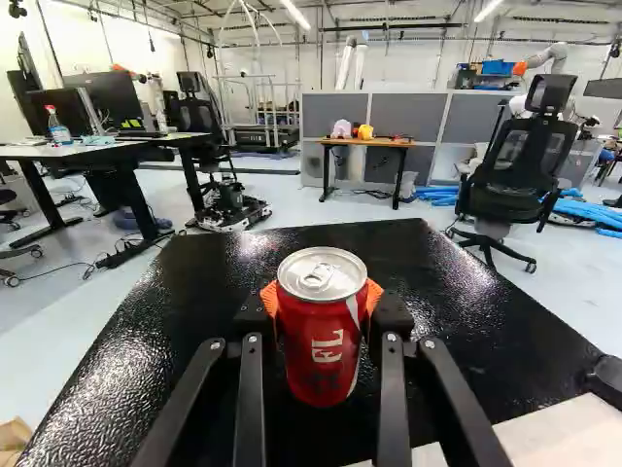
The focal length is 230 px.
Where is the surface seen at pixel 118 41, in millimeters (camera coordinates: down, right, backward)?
(-5107, -5127, -5630)

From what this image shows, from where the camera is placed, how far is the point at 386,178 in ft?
9.899

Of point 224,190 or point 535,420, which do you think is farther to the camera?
point 224,190

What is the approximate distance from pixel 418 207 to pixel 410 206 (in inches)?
3.43

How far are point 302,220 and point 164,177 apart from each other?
9.460 feet

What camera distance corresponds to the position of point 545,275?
1634 millimetres

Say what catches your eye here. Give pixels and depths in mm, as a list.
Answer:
- red drink can (321, 345): 139 mm
- white strip (553, 433): 152 mm

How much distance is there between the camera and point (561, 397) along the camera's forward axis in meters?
0.173

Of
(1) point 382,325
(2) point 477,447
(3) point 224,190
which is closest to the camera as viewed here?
(2) point 477,447

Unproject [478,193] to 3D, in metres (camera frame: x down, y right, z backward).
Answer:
(-0.349, 1.105, -1.617)

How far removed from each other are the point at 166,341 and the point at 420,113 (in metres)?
3.213

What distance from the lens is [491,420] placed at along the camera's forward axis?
0.161 metres

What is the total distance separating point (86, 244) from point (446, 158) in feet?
12.564

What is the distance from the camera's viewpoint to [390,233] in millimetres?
414

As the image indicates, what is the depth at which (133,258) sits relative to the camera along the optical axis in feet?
5.710

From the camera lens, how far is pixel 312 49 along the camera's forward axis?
20.034 ft

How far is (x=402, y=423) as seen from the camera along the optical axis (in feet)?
0.286

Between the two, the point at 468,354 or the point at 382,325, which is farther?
the point at 468,354
